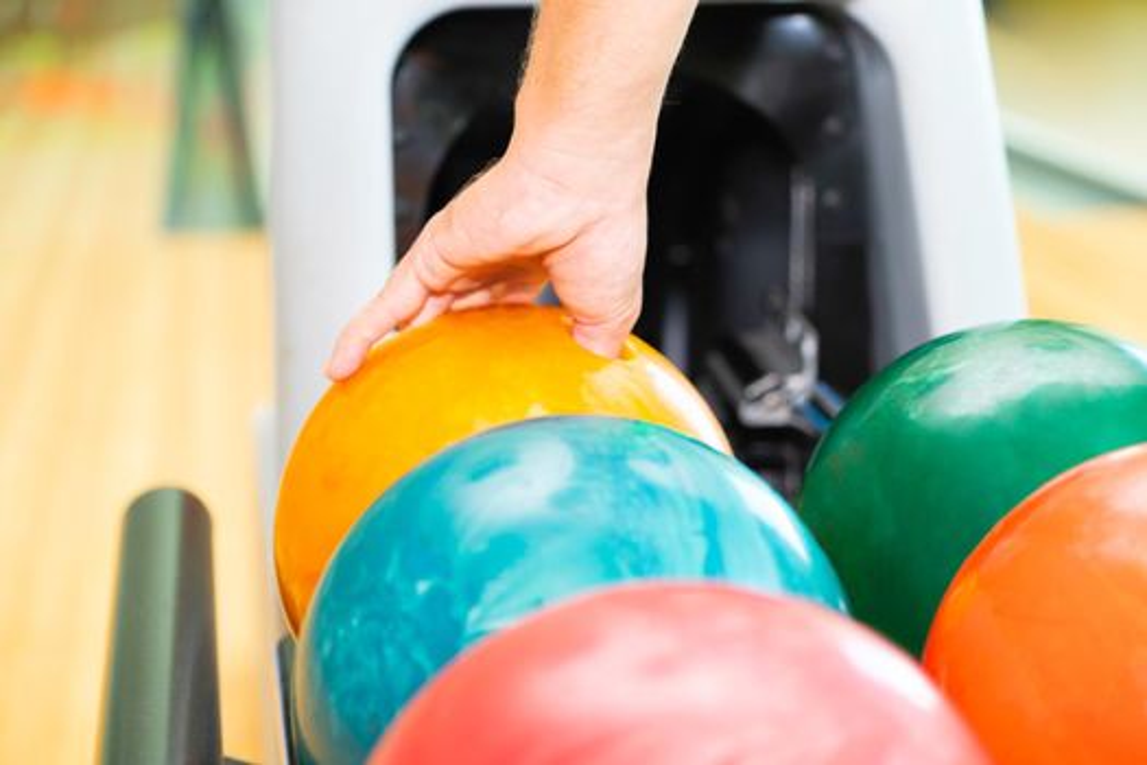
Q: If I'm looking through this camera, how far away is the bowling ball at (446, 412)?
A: 1.109 m
